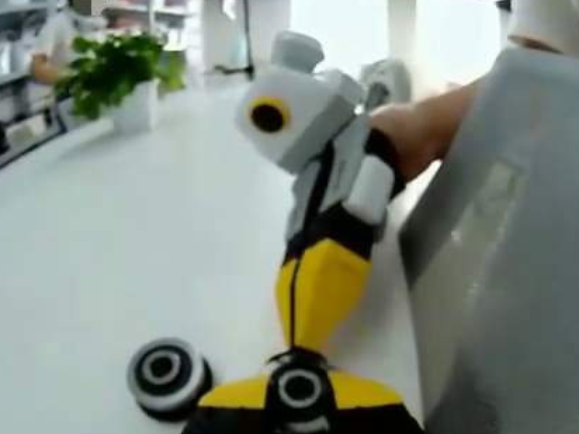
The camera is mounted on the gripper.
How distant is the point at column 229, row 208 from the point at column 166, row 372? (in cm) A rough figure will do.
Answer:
Straight line: 20cm.
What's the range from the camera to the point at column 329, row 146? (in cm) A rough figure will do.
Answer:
I'd estimate 19cm.
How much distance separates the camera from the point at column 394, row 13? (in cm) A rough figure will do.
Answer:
Its depth is about 402cm.
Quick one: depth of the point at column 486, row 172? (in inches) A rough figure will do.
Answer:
The depth is 7in.
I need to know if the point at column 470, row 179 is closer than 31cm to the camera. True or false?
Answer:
true
